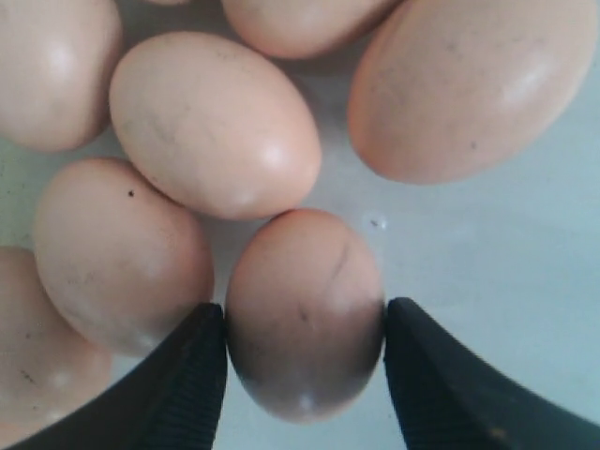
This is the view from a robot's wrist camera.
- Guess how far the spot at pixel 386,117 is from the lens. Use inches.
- Roughly 4.1 in from the viewpoint.
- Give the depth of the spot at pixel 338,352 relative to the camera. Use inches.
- It's about 4.1 in away.
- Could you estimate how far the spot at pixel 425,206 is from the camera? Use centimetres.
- Estimated at 14.4 cm.
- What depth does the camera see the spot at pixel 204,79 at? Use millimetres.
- It's 105 mm away.
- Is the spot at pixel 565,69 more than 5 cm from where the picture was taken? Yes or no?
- Yes
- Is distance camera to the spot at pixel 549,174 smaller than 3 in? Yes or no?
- No
